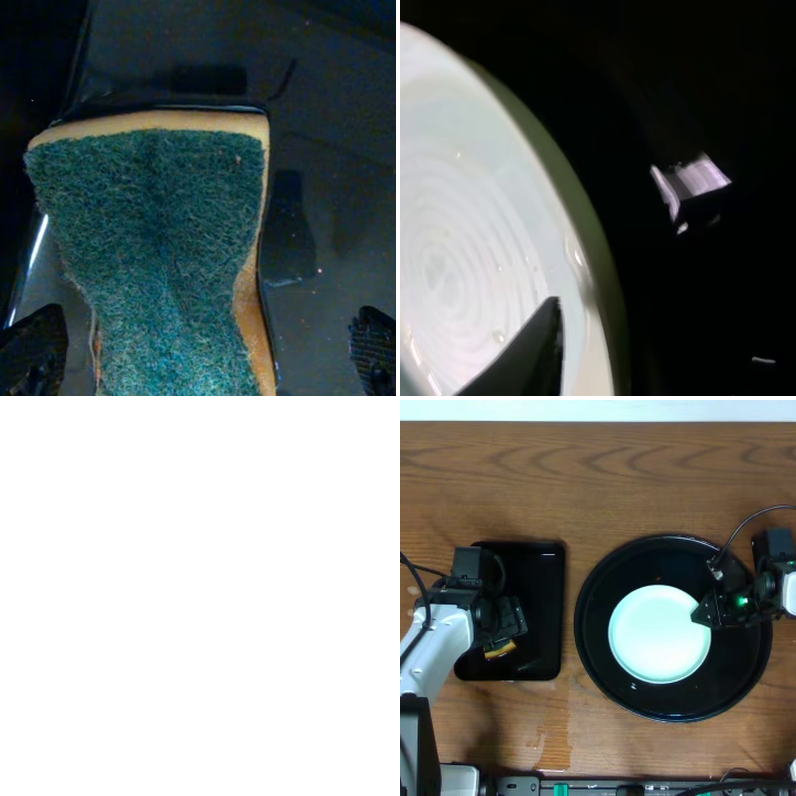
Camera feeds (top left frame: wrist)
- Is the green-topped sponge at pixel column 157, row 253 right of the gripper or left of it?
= left
